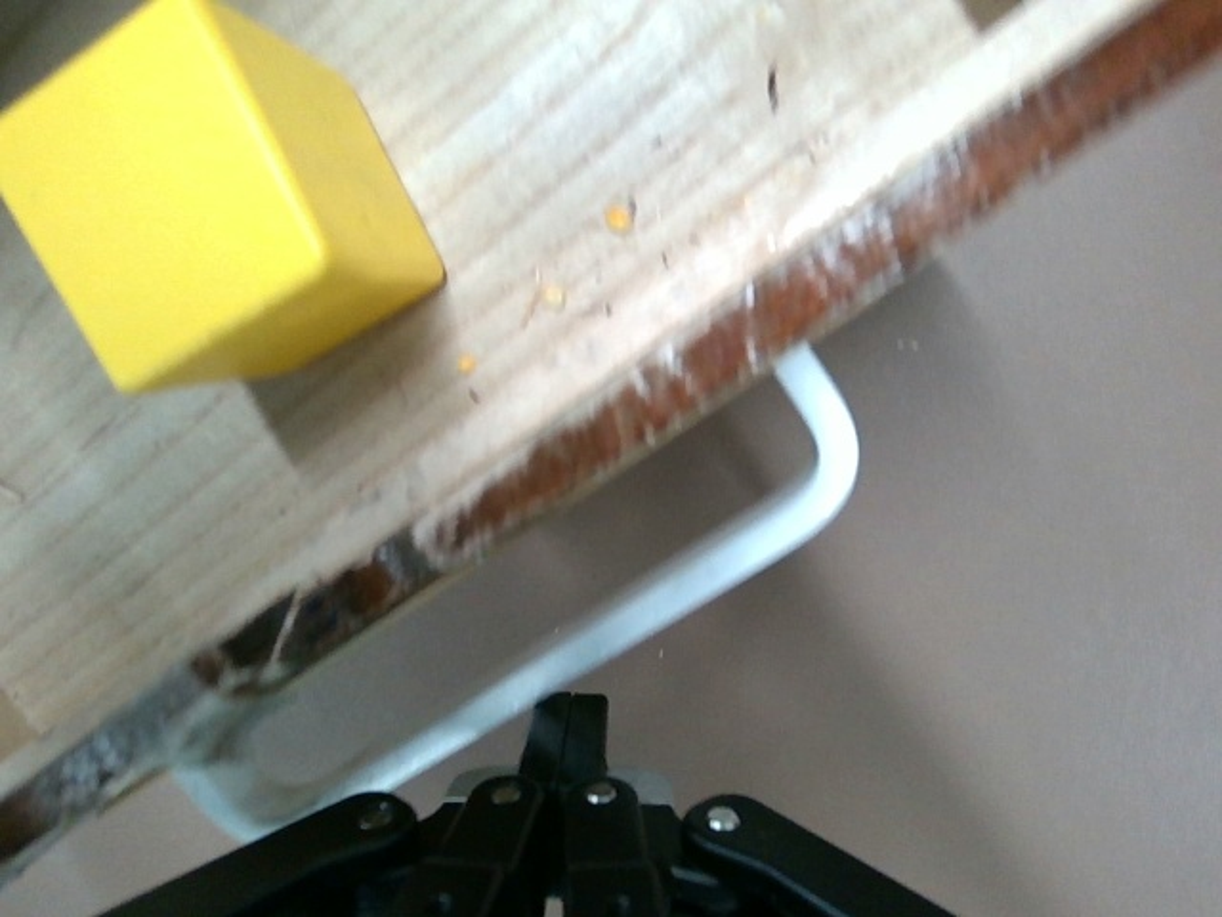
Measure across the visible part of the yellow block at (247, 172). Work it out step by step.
Actual size ≈ 7.0 cm
Endpoints: (56, 287), (359, 105)
Apparent size = √((359 − 56)² + (287 − 105)²) = 353 px
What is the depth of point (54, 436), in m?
0.193
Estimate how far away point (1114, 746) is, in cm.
26.8
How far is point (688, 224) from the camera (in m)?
0.158
